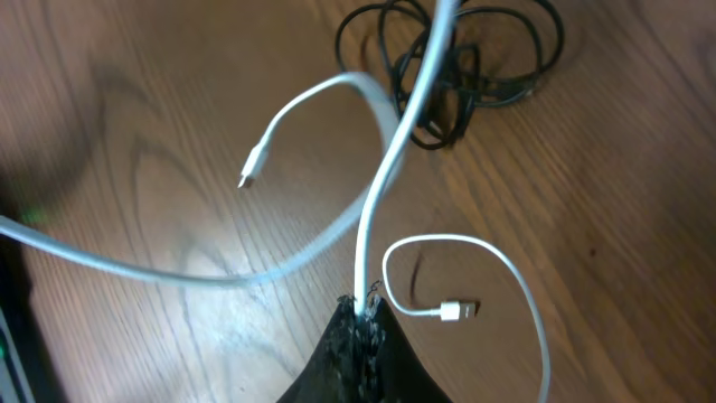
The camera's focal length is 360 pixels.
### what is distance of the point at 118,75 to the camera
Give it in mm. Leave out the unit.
373

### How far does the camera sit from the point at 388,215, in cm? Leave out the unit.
30.7

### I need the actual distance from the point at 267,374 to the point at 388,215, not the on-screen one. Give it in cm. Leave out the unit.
16.5

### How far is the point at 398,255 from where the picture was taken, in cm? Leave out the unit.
30.0

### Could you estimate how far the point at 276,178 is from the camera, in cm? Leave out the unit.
32.8

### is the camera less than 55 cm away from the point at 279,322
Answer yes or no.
yes

